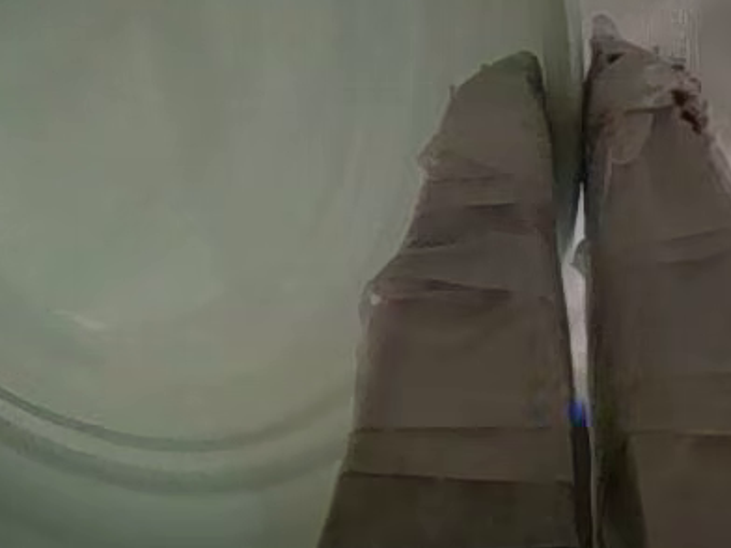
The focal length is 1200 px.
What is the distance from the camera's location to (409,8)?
0.512 ft

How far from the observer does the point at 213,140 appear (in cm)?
19.3

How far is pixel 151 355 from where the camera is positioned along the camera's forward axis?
8.43 inches

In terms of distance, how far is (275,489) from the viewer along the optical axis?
201 mm

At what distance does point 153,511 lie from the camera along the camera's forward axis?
0.694ft

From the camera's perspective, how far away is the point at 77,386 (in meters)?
0.221

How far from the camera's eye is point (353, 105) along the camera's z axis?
172 millimetres

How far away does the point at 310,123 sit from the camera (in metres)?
0.180

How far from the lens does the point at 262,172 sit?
0.621 ft
